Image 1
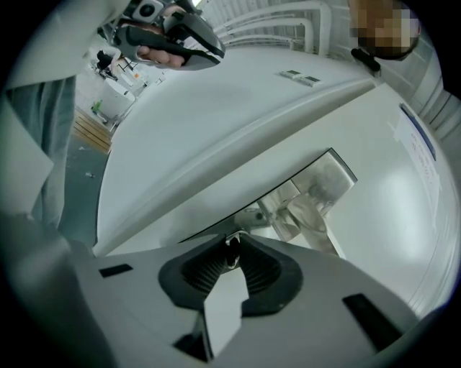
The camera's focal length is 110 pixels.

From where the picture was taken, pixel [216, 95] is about 0.37 m away.
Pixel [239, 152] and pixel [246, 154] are 0.02 m apart.
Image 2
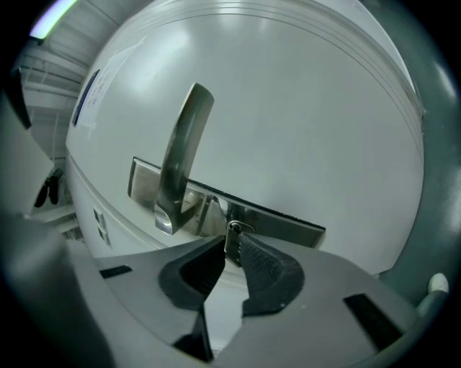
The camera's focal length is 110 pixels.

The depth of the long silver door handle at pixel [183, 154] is 0.09 m.
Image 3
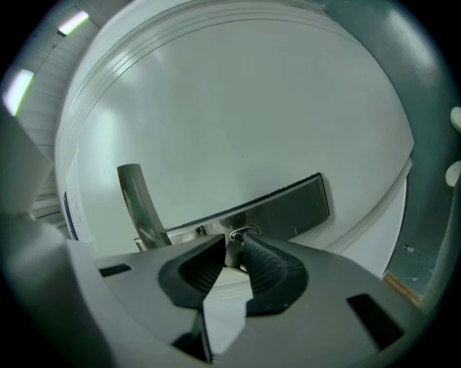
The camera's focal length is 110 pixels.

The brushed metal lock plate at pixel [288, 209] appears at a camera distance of 0.14 m.
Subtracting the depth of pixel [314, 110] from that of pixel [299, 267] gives -0.09 m.
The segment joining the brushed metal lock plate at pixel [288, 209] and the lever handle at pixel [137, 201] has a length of 0.19 m.
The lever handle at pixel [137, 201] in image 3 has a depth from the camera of 0.10 m.
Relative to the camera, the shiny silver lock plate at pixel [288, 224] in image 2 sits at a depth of 0.14 m.
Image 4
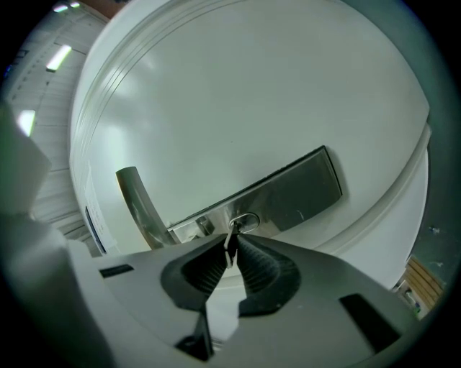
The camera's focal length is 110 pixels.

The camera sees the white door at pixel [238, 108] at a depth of 0.13 m.
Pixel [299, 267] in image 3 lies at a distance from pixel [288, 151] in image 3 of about 0.14 m.
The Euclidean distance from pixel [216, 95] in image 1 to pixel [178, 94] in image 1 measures 0.17 m.
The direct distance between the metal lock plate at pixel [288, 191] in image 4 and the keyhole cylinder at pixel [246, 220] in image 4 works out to 0.06 m.
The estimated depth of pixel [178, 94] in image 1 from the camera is 0.36 m.
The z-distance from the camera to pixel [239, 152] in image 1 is 0.23 m.
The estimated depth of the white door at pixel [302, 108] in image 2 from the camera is 0.14 m.
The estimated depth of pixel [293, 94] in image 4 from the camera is 0.11 m.
